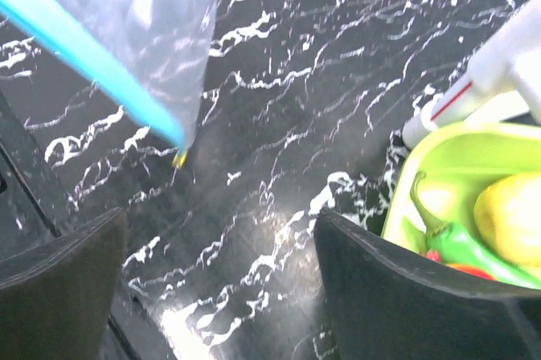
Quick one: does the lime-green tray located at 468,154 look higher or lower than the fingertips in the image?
Higher
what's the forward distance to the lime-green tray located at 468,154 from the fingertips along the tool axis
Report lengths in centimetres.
10 cm
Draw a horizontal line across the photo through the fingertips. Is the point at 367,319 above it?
No
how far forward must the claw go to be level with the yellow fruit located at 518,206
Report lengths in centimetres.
6 cm
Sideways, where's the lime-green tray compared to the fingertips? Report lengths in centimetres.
Right: 19 cm
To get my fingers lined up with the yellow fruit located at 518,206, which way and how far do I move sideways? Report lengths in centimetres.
Right: 22 cm
